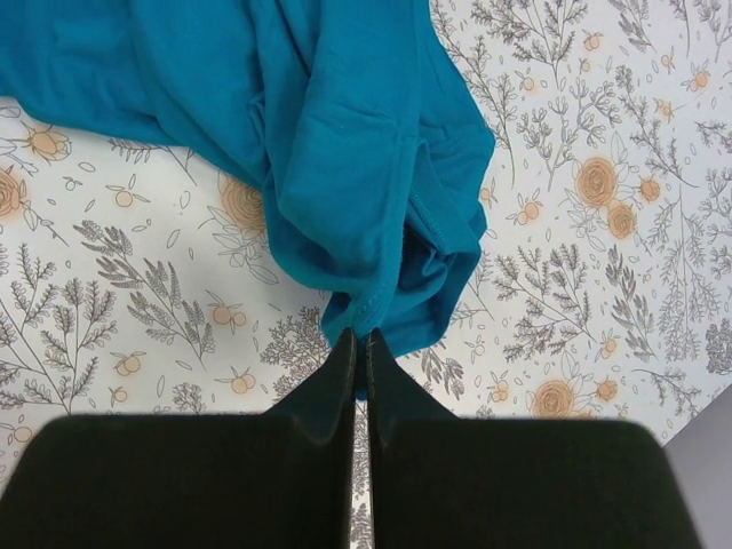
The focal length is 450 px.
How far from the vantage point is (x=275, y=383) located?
29.6 cm

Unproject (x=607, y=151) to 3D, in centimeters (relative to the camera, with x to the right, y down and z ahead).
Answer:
(19.4, -10.3, 35.7)

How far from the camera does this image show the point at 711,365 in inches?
16.23

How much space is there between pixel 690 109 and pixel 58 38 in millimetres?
457

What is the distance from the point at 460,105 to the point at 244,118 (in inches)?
5.16

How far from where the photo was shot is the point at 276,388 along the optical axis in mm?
297

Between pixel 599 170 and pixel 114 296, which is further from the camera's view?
pixel 599 170

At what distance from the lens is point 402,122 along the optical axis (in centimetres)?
20.2

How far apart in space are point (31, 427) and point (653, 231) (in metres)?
0.47

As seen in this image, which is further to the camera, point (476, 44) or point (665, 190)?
point (665, 190)

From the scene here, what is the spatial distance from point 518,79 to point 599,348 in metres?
0.23

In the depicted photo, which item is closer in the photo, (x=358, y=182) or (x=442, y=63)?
(x=358, y=182)

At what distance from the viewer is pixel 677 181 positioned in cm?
38.1

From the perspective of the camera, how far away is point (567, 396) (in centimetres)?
36.7

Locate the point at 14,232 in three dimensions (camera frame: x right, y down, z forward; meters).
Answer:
(-0.196, -0.026, 0.247)

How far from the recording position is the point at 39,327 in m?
0.25

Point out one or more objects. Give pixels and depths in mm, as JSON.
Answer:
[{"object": "teal-blue t-shirt", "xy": [343, 149], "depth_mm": 185}]

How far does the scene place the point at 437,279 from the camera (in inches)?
10.17
